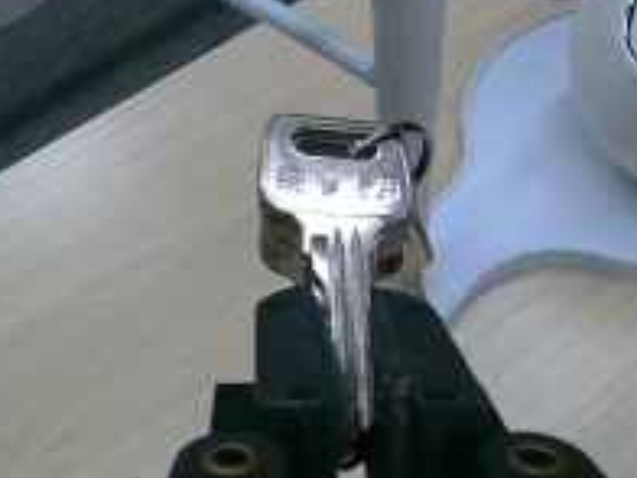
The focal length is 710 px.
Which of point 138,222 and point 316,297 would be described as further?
point 138,222

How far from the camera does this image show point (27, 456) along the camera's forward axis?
12.22 inches

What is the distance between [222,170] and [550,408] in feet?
0.68

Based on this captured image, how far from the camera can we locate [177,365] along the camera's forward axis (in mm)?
329

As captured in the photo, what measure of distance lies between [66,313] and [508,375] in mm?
217

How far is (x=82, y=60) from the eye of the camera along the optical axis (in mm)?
1464

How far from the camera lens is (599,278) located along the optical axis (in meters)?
0.34

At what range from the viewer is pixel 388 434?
0.09m

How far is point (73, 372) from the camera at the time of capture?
13.09 inches

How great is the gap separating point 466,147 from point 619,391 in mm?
137

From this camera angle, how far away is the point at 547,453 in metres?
0.07

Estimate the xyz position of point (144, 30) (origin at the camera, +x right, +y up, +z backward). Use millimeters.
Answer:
(-365, 433, -1496)

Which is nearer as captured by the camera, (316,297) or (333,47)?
(316,297)

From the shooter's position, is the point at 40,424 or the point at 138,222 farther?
the point at 138,222

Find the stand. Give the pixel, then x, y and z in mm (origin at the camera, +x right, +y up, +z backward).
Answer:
(417, 4), at (24, 58, -182)

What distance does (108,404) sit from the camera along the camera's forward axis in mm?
321

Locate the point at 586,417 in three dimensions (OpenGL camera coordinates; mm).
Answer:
(114, -76, -300)

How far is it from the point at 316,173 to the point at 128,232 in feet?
0.83
